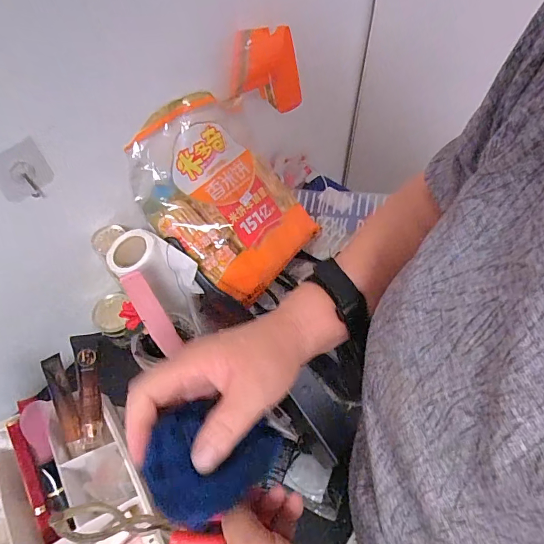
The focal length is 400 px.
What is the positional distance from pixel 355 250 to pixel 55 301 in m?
0.508

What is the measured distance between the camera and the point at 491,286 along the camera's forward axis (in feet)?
0.589

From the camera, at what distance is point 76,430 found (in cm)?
42.6

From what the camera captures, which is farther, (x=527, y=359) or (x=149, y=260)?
(x=149, y=260)

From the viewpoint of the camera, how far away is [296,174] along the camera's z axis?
0.813 m

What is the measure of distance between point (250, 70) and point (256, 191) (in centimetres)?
17.6

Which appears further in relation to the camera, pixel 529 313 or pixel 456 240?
pixel 456 240

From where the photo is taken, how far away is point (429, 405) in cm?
19.0

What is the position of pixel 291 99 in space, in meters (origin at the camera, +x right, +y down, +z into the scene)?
(0.034, -0.297, 0.689)

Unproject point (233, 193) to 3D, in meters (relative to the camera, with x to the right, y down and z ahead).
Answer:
(-0.056, -0.115, 0.588)

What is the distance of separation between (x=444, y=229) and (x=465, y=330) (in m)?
0.063

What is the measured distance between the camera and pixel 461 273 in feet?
0.653

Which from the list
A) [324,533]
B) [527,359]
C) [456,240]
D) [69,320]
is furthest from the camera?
[69,320]

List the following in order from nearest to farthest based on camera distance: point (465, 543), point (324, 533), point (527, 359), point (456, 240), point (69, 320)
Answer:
1. point (527, 359)
2. point (465, 543)
3. point (456, 240)
4. point (324, 533)
5. point (69, 320)

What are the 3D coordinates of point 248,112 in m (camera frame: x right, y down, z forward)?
(-0.039, -0.265, 0.665)

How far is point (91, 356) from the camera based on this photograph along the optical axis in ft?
1.469

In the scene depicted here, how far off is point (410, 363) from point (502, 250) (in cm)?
7.0

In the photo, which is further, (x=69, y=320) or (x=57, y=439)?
(x=69, y=320)

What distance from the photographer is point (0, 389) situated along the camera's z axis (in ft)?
2.024

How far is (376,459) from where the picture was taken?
0.797ft

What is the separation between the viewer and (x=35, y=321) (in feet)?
2.051

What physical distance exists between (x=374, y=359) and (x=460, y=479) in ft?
0.248

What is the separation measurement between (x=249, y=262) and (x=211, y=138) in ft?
0.631
